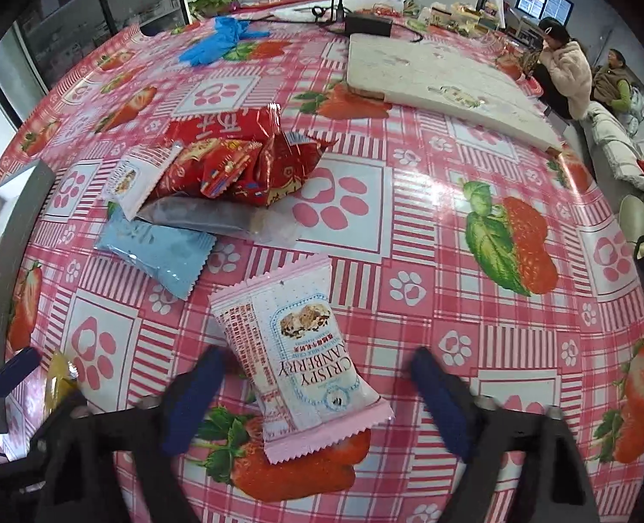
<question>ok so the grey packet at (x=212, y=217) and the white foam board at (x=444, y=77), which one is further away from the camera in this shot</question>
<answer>The white foam board</answer>
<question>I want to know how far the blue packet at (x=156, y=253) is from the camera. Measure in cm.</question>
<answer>12.1 cm</answer>
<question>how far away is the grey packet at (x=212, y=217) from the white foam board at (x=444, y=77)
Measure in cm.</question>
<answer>27.0 cm</answer>
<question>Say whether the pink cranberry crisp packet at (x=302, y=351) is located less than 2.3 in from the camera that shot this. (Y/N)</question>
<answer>N</answer>
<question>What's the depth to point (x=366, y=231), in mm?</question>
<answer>142 mm</answer>
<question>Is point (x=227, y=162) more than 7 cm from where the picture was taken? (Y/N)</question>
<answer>Y</answer>
